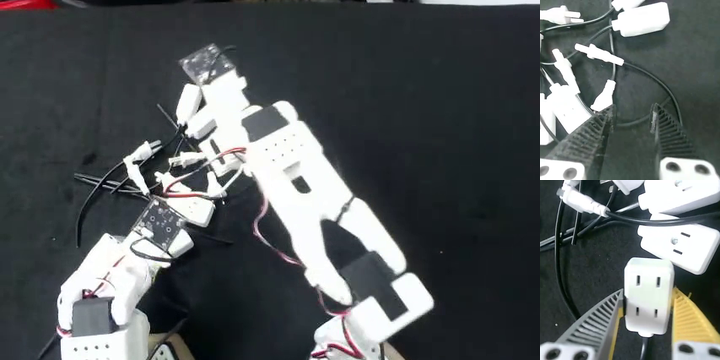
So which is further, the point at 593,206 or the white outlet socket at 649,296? point at 593,206
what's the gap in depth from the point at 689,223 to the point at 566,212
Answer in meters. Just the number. 0.069
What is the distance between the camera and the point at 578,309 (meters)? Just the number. 0.177
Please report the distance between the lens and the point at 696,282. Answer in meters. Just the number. 0.133
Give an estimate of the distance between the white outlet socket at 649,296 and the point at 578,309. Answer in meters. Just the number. 0.095
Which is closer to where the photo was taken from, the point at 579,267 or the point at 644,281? point at 644,281
